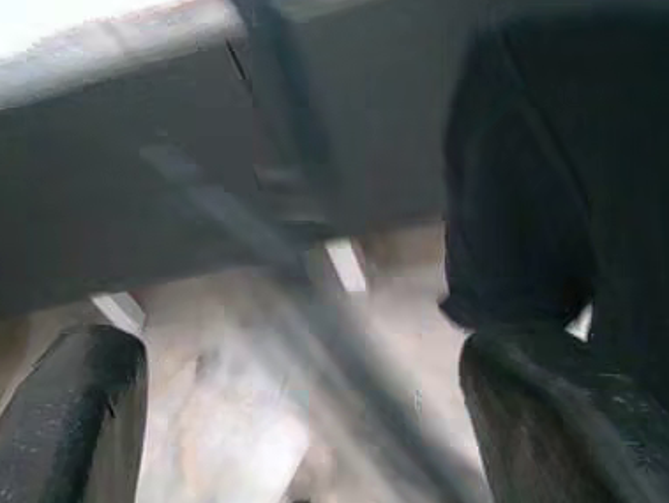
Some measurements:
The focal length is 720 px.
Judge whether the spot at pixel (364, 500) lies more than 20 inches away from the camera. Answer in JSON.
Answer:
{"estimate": true}
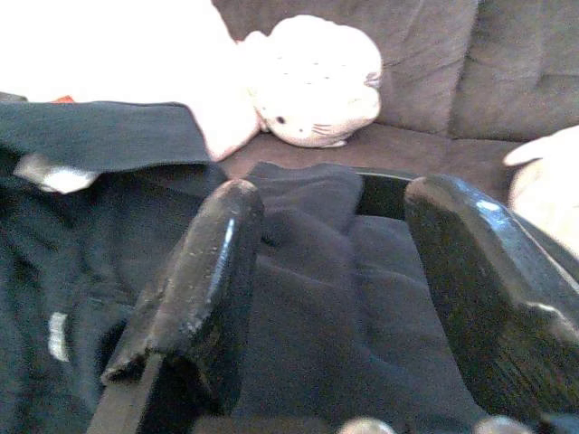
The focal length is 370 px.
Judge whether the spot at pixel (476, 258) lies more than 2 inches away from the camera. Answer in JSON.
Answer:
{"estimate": true}
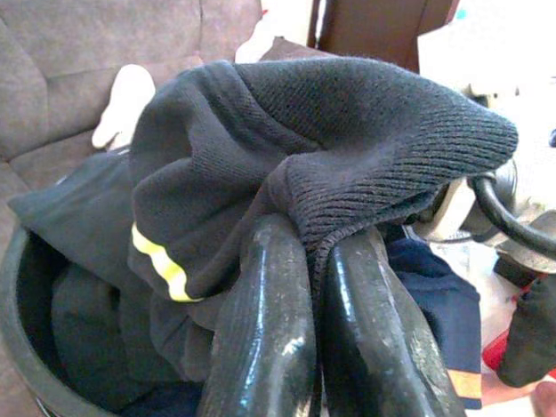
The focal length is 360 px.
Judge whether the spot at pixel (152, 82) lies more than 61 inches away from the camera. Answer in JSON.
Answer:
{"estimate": false}
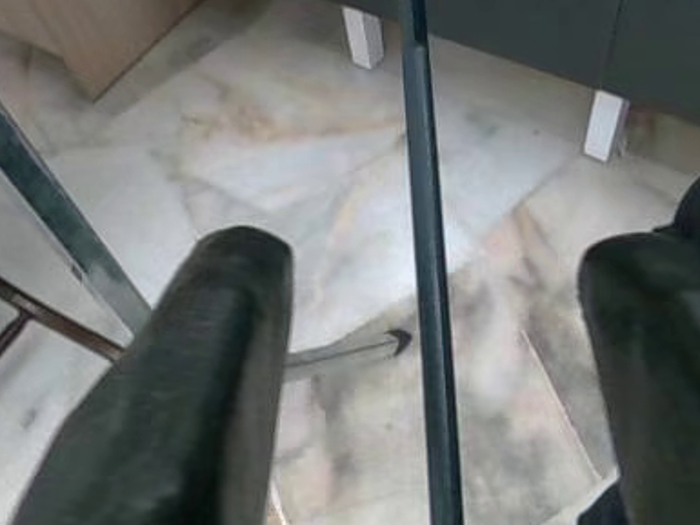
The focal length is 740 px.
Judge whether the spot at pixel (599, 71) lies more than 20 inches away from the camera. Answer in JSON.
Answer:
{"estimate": true}
